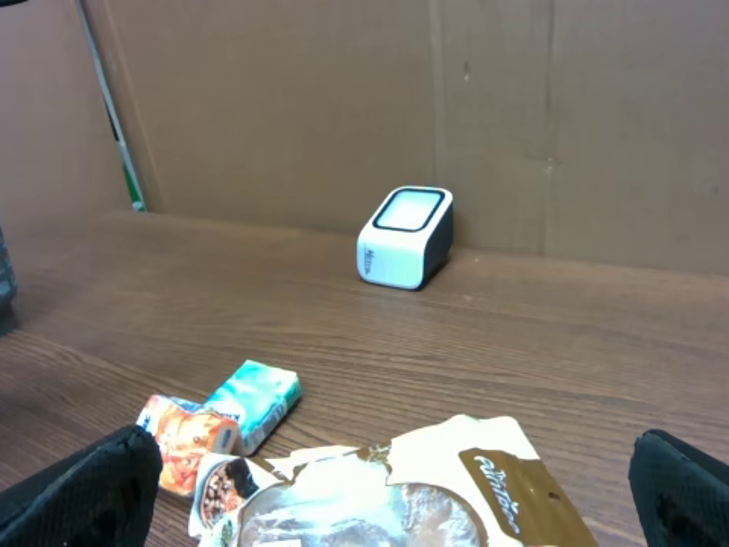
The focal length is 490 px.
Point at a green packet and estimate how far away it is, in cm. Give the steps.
Position in the image: (258, 394)
Edges: (228, 379), (278, 422)
Span in the image = √((278 - 228)² + (422 - 379)²) = 66 px
Physical span ≈ 5.3 cm
Depth = focal length × physical span / span in the image = 490 × 5.3 / 66 = 39.3 cm
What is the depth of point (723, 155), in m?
0.505
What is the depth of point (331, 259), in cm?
68.6
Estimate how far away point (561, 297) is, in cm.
53.2
